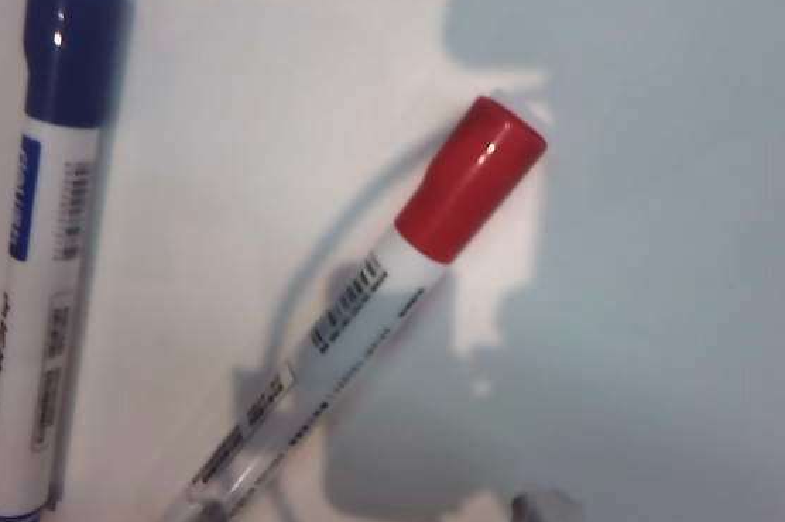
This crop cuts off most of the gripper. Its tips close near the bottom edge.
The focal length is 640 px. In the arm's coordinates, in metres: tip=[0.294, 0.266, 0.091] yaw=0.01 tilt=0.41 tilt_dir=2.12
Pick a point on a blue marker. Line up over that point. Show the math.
Blue marker: at (74, 16)
Spot straight below the gripper: (446, 374)
Offset right in the picture ≈ -0.076 m
Offset up in the picture ≈ 0.076 m
Picture right, in the arm's axes = (cos(yaw), sin(yaw)) = (cos(0.01), sin(0.01)) = (1.000, 0.010)
Picture up, in the arm's axes = (-sin(yaw), cos(yaw)) = (-0.010, 1.000)
Move = offset right * picture right + offset up * picture up = -0.076 * (1.000, 0.010) + 0.076 * (-0.010, 1.000) = (-0.077, 0.075) m
Goal = tip + move = (0.294, 0.266) + (-0.077, 0.075) = (0.217, 0.341) m
Distance to move = sqrt((-0.077)^2 + 0.075^2) = 0.107 m
Lined up already (within 0.02 m)? 0.107 >= 0.02, so no
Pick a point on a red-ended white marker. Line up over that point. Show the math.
Red-ended white marker: at (490, 148)
Spot straight below the gripper: (446, 374)
Offset right in the picture ≈ 0.011 m
Offset up in the picture ≈ 0.052 m
Picture right, in the arm's axes = (cos(yaw), sin(yaw)) = (cos(0.01), sin(0.01)) = (1.000, 0.010)
Picture up, in the arm's axes = (-sin(yaw), cos(yaw)) = (-0.010, 1.000)
Move = offset right * picture right + offset up * picture up = 0.011 * (1.000, 0.010) + 0.052 * (-0.010, 1.000) = (0.010, 0.052) m
Goal = tip + move = (0.294, 0.266) + (0.010, 0.052) = (0.304, 0.318) m
Distance to move = sqrt(0.010^2 + 0.052^2) = 0.053 m
Lined up already (within 0.02 m)? 0.053 >= 0.02, so no
